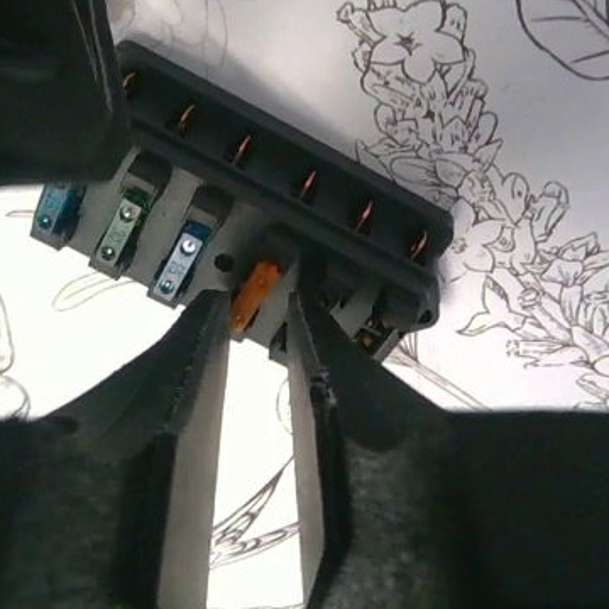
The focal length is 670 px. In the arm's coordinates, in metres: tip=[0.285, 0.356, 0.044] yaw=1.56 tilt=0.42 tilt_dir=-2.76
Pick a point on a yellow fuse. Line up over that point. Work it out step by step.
Yellow fuse: pixel (264, 278)
Spot straight below the gripper: (242, 302)
Offset right in the image ≈ 0.005 m
Offset up in the image ≈ 0.006 m
Image right, in the arm's axes = (cos(yaw), sin(yaw)) = (cos(1.56), sin(1.56)) = (0.011, 1.000)
Image up, in the arm's axes = (-sin(yaw), cos(yaw)) = (-1.000, 0.011)
Move = offset right · image right + offset up · image up = 0.005 · (0.011, 1.000) + 0.006 · (-1.000, 0.011) = (-0.006, 0.005) m
Goal = tip + move = (0.285, 0.356) + (-0.006, 0.005) = (0.279, 0.361) m
Length of the move = √((-0.006)² + 0.005²) = 0.008 m
Lined up already (within 0.02 m)? 0.008 < 0.02, so yes
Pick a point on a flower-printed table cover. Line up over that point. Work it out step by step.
Flower-printed table cover: pixel (535, 16)
Spot straight below the gripper: (242, 302)
Offset right in the image ≈ 0.058 m
Offset up in the image ≈ 0.059 m
Image right, in the arm's axes = (cos(yaw), sin(yaw)) = (cos(1.56), sin(1.56)) = (0.011, 1.000)
Image up, in the arm's axes = (-sin(yaw), cos(yaw)) = (-1.000, 0.011)
Move = offset right · image right + offset up · image up = 0.058 · (0.011, 1.000) + 0.059 · (-1.000, 0.011) = (-0.058, 0.059) m
Goal = tip + move = (0.285, 0.356) + (-0.058, 0.059) = (0.227, 0.415) m
Length of the move = √((-0.058)² + 0.059²) = 0.083 m
Lined up already (within 0.02 m)? 0.083 ≥ 0.02, so no
